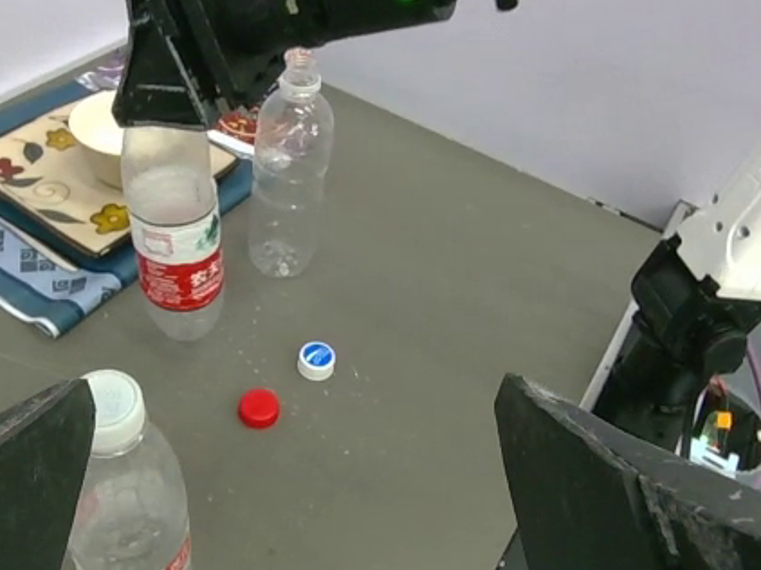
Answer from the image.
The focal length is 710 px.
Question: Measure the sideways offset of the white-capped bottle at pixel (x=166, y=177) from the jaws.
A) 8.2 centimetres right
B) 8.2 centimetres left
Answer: B)

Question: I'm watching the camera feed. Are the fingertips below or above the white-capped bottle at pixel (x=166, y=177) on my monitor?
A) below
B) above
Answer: A)

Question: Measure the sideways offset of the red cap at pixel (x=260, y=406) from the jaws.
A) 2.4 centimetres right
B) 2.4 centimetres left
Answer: B)

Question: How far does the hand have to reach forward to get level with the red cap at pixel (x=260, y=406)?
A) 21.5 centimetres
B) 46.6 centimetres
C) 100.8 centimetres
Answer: A)

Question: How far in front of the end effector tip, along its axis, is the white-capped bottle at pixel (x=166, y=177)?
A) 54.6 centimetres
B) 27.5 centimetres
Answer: B)

